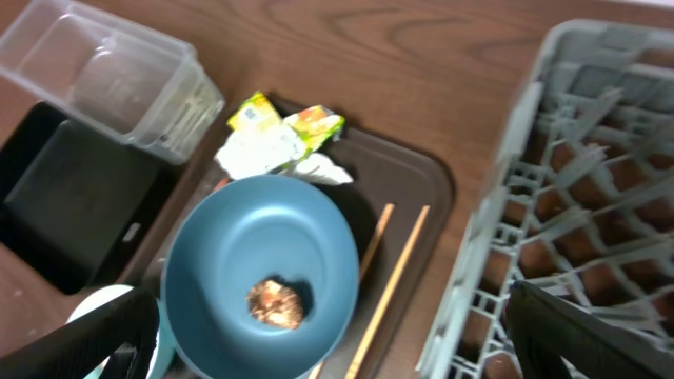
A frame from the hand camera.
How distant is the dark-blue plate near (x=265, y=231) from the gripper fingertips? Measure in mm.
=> Close to 304 millimetres.
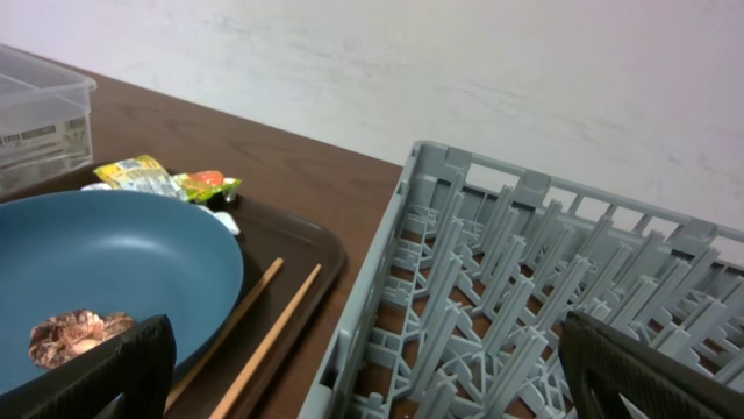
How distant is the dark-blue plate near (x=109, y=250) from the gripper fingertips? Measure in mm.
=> Close to 308 millimetres.
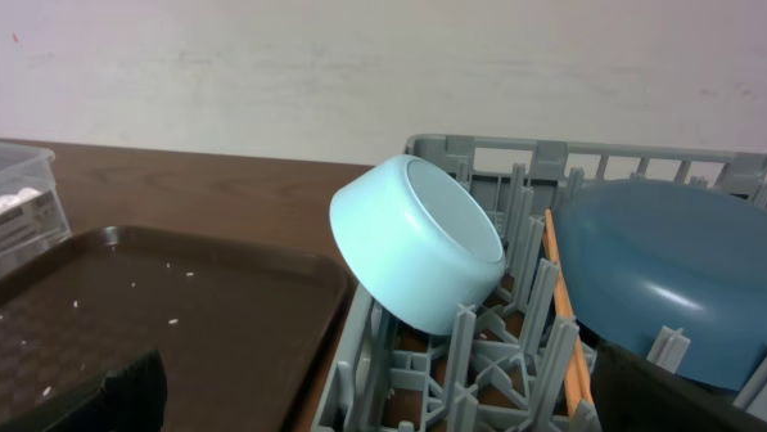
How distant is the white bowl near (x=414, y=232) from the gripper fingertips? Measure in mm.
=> Close to 129 millimetres.
